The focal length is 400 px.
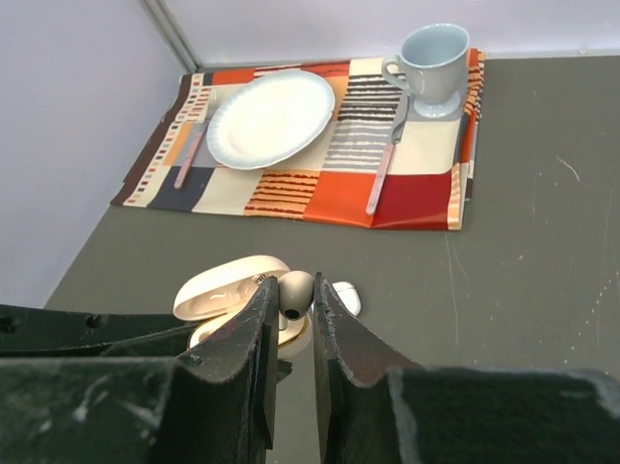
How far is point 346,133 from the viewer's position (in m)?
0.591

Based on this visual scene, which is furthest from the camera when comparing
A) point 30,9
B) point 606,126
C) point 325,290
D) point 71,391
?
point 30,9

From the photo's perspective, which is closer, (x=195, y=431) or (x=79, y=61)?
(x=195, y=431)

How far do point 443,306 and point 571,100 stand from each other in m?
0.333

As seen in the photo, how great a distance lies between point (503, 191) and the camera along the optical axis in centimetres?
47.0

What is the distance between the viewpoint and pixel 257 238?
0.541 metres

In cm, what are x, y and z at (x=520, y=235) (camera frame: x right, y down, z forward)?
(23.3, 0.3, 43.6)

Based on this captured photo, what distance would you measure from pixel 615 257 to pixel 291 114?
0.463 metres

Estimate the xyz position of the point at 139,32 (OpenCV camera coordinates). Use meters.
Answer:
(-0.318, -0.372, 0.730)

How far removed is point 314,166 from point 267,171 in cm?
7.3

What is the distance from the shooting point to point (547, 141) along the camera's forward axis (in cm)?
48.9

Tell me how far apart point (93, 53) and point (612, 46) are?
0.795 m

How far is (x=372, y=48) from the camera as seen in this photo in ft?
2.250

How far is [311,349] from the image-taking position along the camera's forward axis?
1.434 ft

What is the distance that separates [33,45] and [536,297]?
74.3cm

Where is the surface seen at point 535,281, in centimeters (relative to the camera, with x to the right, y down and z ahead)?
(23.3, 5.1, 40.6)

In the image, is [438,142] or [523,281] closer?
[523,281]

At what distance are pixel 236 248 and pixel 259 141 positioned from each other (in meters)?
0.184

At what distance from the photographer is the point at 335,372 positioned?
2.71 inches

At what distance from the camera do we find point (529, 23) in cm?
56.3

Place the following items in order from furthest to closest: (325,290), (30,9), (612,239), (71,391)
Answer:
(30,9) > (612,239) > (325,290) > (71,391)

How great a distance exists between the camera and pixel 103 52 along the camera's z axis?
672mm

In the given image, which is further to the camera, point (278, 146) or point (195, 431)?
point (278, 146)
